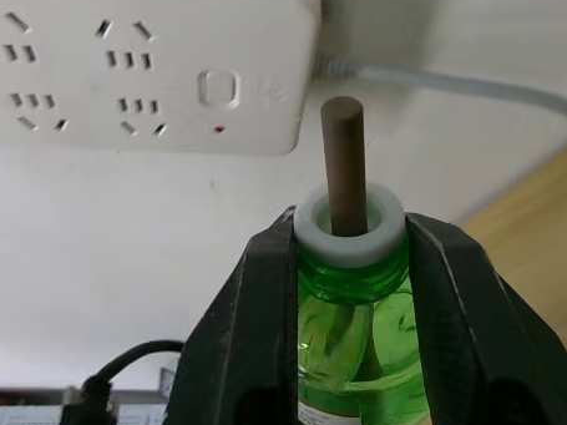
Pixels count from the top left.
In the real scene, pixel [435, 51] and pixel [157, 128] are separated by 12.9 centimeters, point to point.
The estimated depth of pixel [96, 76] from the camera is 18.8 centimeters.
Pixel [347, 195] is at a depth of 9.0 centimeters.
